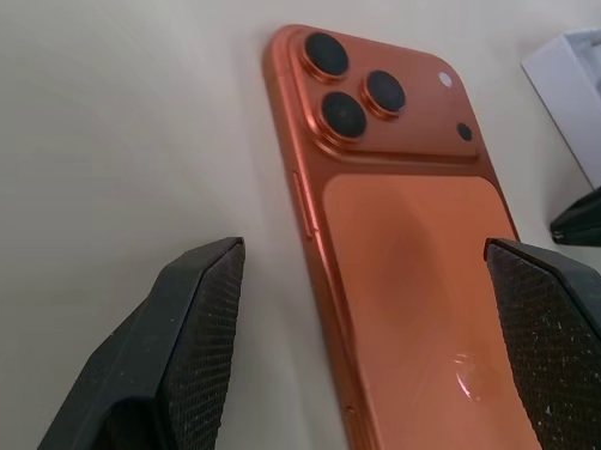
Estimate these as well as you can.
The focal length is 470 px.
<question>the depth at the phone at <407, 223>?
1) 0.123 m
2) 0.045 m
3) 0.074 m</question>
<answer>1)</answer>
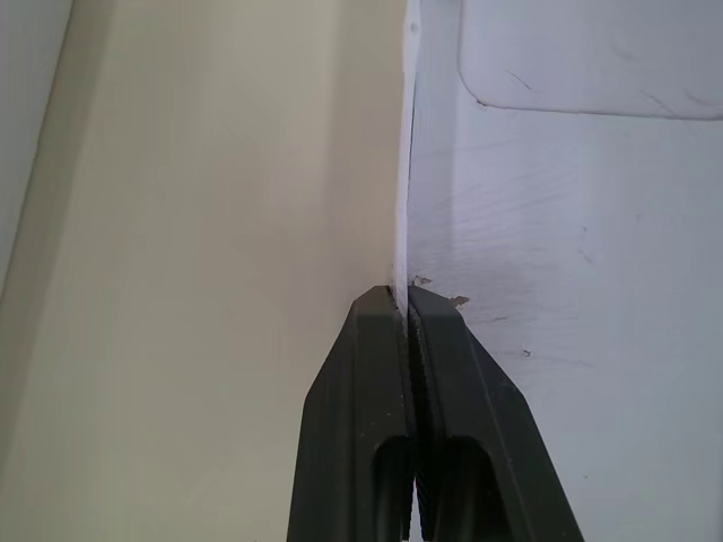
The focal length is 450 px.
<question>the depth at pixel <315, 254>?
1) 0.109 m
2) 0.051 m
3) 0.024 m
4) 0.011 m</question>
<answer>1)</answer>
